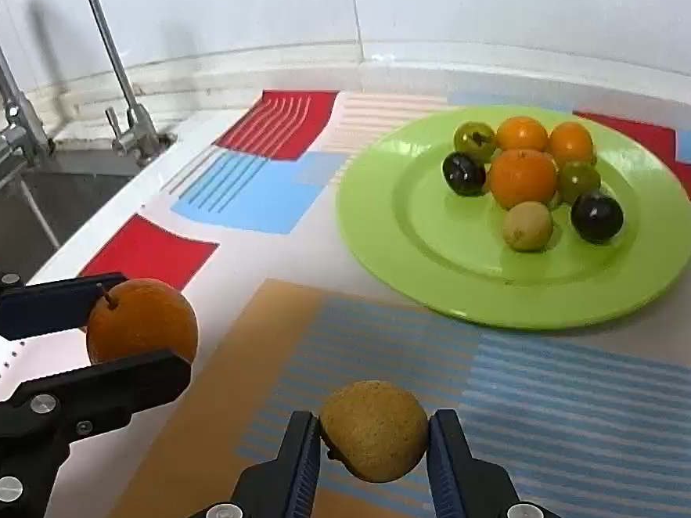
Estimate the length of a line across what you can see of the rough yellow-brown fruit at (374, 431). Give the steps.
True size ≈ 2.5 cm
Edges: (374, 380), (374, 483)
Size in the image = 483 − 380 = 103 px
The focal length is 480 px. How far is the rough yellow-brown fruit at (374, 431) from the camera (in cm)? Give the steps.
Distance = focal length × true size / size in the image = 480 × 2.5 / 103 = 11.7 cm
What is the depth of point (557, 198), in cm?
27.8
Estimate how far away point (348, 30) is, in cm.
38.6
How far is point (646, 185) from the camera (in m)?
0.27
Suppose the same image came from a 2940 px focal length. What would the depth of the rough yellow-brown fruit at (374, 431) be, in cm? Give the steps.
Distance = focal length × true size / size in the image = 2940 × 2.5 / 103 = 71.4 cm
